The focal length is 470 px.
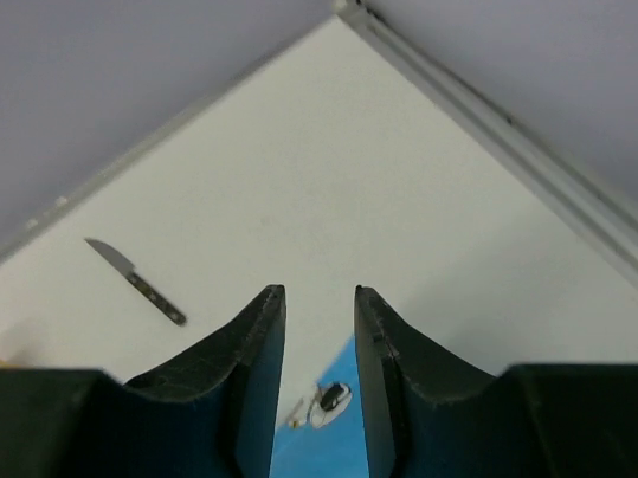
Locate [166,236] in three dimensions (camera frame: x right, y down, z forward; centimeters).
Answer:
(-19.9, -0.4, 60.7)

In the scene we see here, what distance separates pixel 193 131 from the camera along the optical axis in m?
0.68

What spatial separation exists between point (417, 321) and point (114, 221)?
451mm

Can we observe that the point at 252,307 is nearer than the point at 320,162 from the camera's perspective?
Yes

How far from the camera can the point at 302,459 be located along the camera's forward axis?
42.3cm

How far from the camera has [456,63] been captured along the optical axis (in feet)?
1.90

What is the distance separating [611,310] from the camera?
38.5 centimetres

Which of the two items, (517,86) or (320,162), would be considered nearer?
(517,86)

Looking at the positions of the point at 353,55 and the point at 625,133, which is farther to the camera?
the point at 353,55

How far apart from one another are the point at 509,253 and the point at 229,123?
0.42 m

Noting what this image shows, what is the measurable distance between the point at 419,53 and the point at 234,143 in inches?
10.86

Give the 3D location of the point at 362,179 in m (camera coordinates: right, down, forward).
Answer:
(0.050, -0.068, 0.532)

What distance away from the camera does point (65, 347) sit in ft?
1.93

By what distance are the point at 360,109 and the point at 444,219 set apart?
0.631 feet

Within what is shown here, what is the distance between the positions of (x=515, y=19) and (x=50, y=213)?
0.69 m

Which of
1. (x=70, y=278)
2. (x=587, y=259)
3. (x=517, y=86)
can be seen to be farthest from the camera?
(x=70, y=278)

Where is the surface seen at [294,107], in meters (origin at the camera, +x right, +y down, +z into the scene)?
(-0.033, -0.178, 0.625)

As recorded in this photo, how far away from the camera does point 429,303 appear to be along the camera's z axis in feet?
1.45

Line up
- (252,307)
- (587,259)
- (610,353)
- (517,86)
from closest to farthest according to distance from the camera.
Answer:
1. (252,307)
2. (610,353)
3. (587,259)
4. (517,86)

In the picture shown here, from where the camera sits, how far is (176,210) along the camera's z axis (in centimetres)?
62.1

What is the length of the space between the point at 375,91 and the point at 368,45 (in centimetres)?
8.6

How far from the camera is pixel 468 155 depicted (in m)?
0.50

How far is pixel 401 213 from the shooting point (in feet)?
1.62
